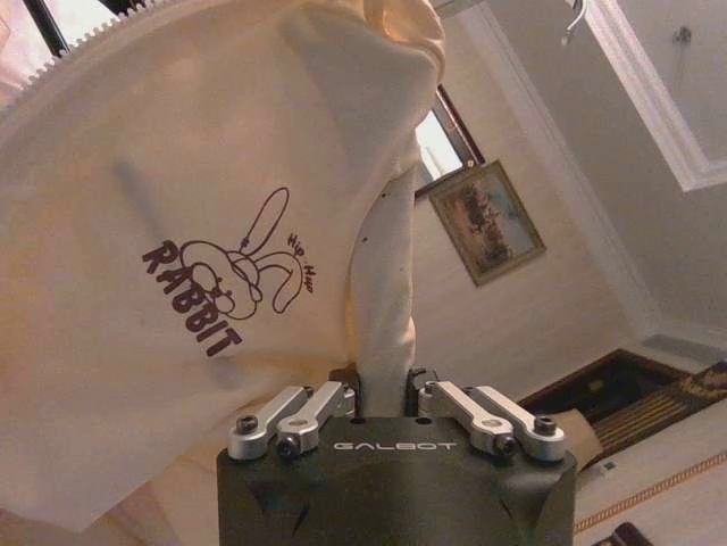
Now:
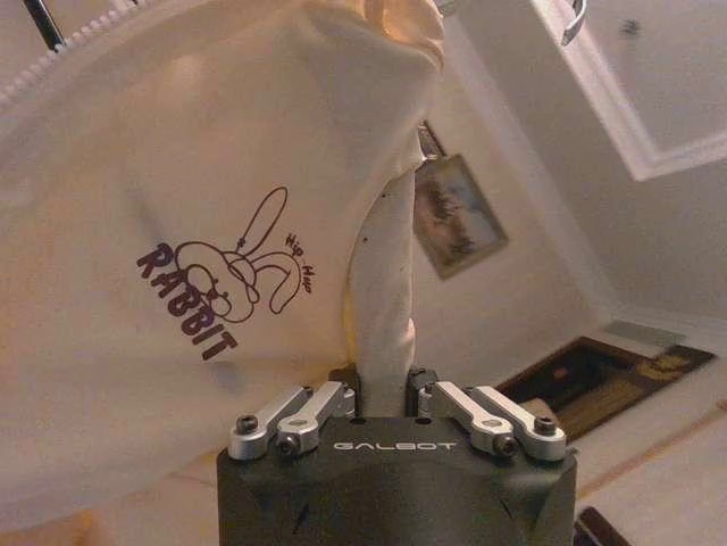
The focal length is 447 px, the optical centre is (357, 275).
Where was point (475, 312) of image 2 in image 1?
[509, 320]
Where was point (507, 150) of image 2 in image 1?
[546, 158]
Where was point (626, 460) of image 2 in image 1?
[666, 477]
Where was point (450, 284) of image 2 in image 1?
[485, 292]
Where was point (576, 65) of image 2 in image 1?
[623, 73]
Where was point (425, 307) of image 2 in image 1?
[458, 314]
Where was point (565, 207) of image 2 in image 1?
[605, 217]
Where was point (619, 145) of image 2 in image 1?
[666, 154]
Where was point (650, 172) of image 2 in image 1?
[698, 183]
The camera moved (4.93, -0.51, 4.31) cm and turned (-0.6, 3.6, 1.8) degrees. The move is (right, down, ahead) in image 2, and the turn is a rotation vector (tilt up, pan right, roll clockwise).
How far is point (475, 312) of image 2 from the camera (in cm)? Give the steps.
Same point in image 1: (509, 320)
Lens distortion: small
With the camera's turn undone = (509, 320) rotated by (0.6, -3.6, -1.8) degrees = (479, 310)
Disparity in x = 479 - 475 = 4 px, too small to triangulate
Estimated depth ≈ 361.8 cm
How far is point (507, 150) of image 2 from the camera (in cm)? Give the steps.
Same point in image 1: (546, 158)
Lens distortion: small
With the camera's turn undone = (546, 158) rotated by (0.6, -3.6, -1.8) degrees = (510, 151)
Disparity in x = 510 - 507 = 3 px, too small to triangulate
Estimated depth ≈ 356.7 cm
